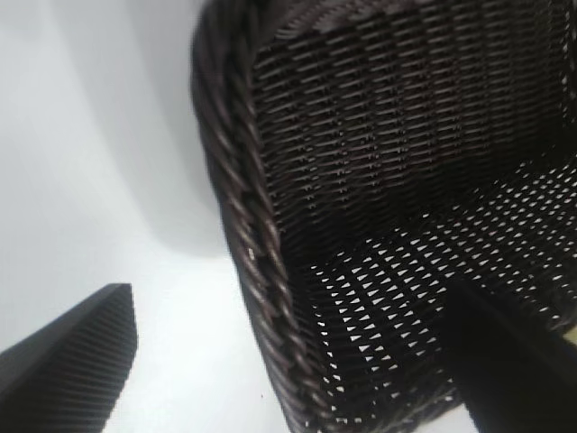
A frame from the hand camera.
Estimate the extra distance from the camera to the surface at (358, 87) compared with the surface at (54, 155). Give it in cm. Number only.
6.4

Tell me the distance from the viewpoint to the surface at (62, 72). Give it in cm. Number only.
21.0

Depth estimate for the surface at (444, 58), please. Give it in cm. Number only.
30.1

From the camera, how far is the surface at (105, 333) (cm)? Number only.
9.9

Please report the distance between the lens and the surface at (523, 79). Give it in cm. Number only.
33.5

